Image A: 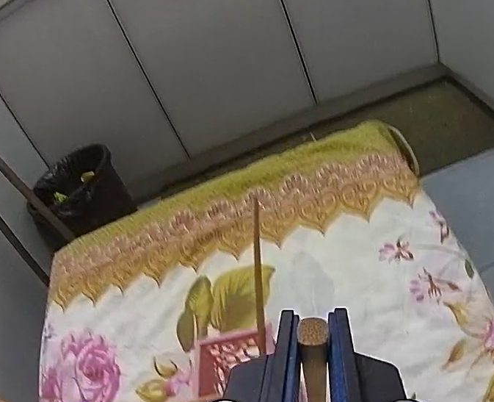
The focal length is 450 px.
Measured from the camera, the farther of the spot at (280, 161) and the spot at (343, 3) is the spot at (343, 3).
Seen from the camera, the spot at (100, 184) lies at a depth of 1.043 m.
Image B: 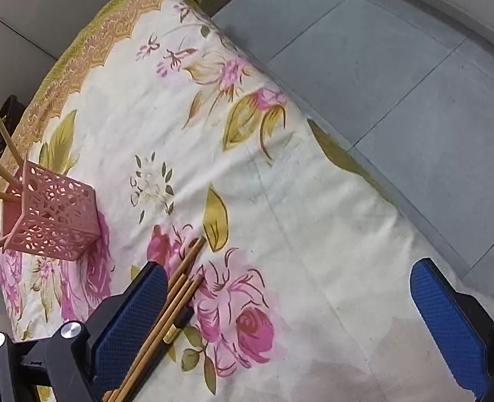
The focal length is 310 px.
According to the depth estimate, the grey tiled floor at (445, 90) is 0.458 m from the camera.
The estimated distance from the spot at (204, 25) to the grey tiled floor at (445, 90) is 0.441 m.
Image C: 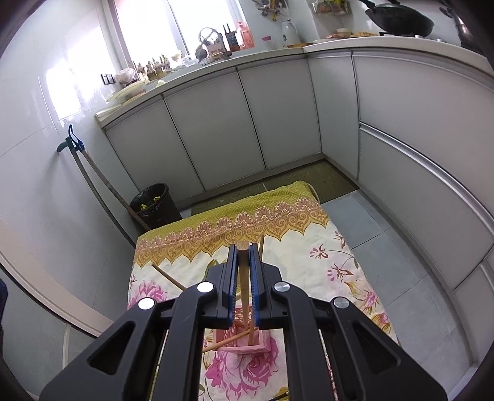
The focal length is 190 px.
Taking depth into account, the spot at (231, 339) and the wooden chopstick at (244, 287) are 0.182 m apart.
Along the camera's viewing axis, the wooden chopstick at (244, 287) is 0.135 m out.
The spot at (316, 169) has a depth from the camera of 1.184 m.
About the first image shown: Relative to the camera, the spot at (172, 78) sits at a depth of 1.186 m.
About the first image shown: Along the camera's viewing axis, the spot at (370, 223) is 0.570 m out.
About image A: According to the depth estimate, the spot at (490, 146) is 1.031 m from the camera.
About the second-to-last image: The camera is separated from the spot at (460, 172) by 0.424 m.
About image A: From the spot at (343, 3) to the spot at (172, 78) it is 0.501 m.
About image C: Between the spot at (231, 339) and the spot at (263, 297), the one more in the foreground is the spot at (263, 297).
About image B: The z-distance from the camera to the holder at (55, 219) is 0.265 m.
